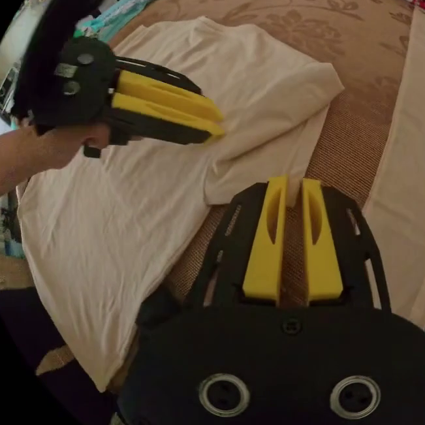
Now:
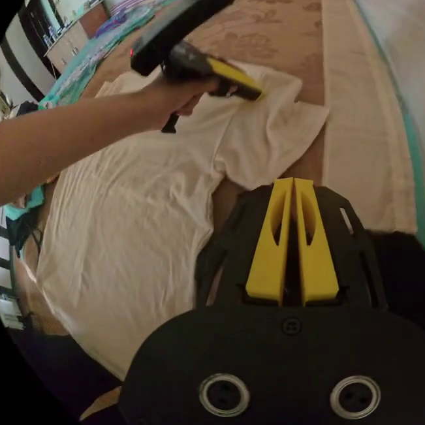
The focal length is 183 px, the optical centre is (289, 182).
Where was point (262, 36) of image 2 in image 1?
[332, 28]
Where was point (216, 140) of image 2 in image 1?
[211, 156]
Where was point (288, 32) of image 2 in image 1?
[365, 35]
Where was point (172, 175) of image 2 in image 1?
[148, 179]
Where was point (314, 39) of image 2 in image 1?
[394, 56]
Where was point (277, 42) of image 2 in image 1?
[347, 41]
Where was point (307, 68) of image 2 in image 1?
[373, 93]
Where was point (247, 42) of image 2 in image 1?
[310, 28]
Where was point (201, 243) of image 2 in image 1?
[153, 282]
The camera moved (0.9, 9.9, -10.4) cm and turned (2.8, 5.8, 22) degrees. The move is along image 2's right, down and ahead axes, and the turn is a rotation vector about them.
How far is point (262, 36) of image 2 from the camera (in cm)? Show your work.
Same point in image 1: (332, 28)
Lens distortion: too large to triangulate
Depth by eye ≈ 46.0 cm
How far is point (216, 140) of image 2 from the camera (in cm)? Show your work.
Same point in image 1: (211, 156)
Lens distortion: too large to triangulate
Depth by eye ≈ 31.8 cm
